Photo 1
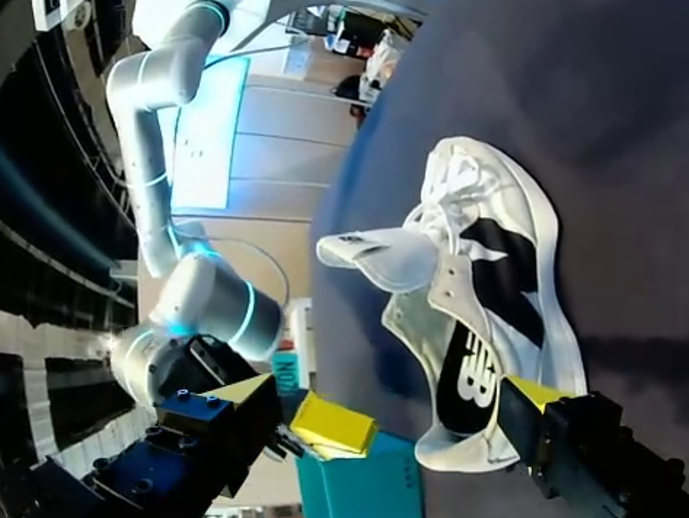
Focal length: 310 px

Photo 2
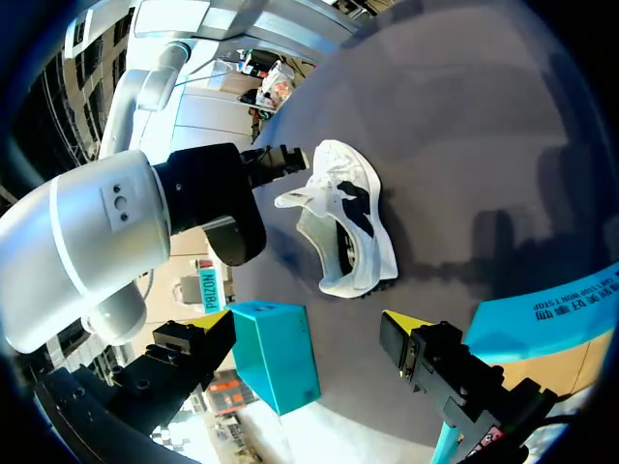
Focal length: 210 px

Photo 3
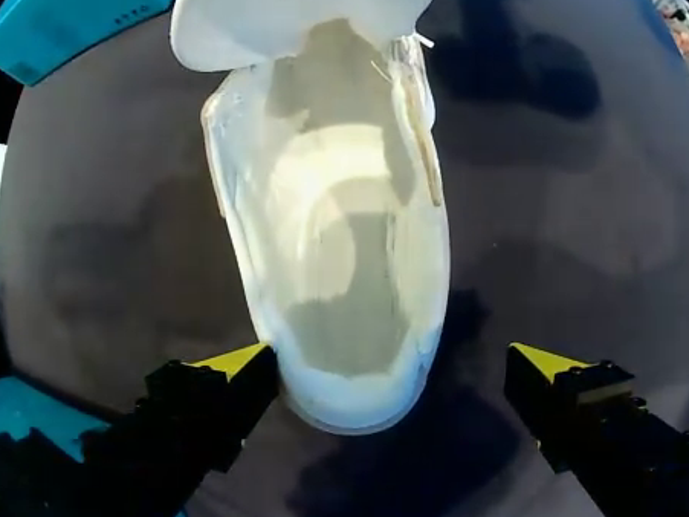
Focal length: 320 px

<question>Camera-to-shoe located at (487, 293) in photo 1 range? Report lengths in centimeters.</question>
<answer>Approximately 17.5 cm.</answer>
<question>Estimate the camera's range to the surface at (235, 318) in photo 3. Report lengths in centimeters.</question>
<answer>The camera is 21.3 cm from the surface at (235, 318) in photo 3.</answer>
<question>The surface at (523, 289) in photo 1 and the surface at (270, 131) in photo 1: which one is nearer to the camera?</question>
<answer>Pretty sure it's the surface at (523, 289) in photo 1.</answer>
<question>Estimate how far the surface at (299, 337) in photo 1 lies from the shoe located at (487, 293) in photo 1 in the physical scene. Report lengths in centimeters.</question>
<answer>I get 170.6 cm.</answer>
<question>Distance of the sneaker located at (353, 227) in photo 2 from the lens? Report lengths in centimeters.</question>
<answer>27.9 cm or so.</answer>
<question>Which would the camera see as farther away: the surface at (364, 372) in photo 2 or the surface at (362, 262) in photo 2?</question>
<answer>The surface at (364, 372) in photo 2 is the more distant one.</answer>
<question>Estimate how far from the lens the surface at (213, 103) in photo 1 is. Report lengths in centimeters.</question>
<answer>174.8 cm, roughly.</answer>
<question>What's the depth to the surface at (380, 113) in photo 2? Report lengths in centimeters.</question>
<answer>It's 31.0 cm away.</answer>
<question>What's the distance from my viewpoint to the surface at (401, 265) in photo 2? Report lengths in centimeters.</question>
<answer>30.0 cm from the camera.</answer>
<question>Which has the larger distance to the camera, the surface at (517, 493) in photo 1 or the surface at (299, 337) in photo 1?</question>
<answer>Farther: the surface at (299, 337) in photo 1</answer>
